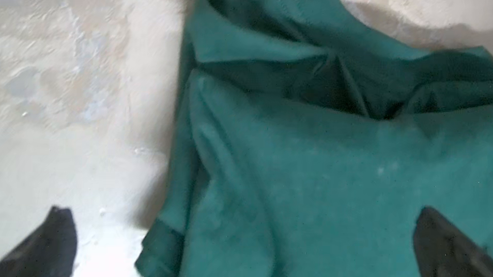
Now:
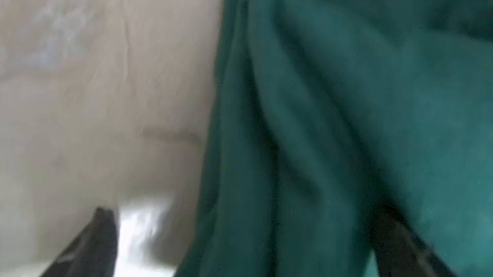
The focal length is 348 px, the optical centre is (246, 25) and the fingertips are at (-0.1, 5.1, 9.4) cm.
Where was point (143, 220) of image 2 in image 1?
[134, 201]
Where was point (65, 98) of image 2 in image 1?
[96, 134]
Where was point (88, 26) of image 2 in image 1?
[109, 97]
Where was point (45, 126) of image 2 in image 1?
[86, 150]
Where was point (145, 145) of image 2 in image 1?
[137, 157]
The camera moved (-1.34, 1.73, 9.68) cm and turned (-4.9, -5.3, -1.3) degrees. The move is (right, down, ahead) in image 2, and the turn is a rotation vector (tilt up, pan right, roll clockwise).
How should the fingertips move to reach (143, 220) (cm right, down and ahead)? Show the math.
Same point in image 1: (134, 201)
Lens distortion: small, but non-square pixels can throw off triangulation
Depth ~ 10.0 cm
Right of the camera ~ -3.0 cm
Down from the camera ~ 5.3 cm
Offset = (right, down, depth) - fingertips = (-3.0, 5.3, 10.0) - (-0.1, 5.1, 9.4) = (-2.9, 0.2, 0.6) cm
Would closing now pinch that exact spot? maybe
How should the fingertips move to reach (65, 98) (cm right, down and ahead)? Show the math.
Same point in image 1: (96, 134)
Lens distortion: small
Without the rotation = (96, 134) rotated by (4.9, 5.3, 1.3) degrees = (134, 96)
Disparity in x = 134 - 65 = 69 px
Pixels from centre = 134 - 246 = -112 px
Depth = (focal length * move right - pixels from centre * move ahead) / disparity = (348 * (-1.34) - (-112) * 9.68) / 69 = (-466.32 - (-1084.16)) / 69 = 617.84 / 69 = 9.0 cm
Right of the camera = (x - centre x) * depth / focal length = (65 - 246) * 9.0 / 348 = -4.7 cm
Down from the camera = (y - centre y) * depth / focal length = (98 - 25) * 9.0 / 348 = 1.9 cm
Offset = (right, down, depth) - fingertips = (-4.7, 1.9, 9.0) - (-0.1, 5.1, 9.4) = (-4.6, -3.2, -0.4) cm
Would closing now pinch that exact spot? no
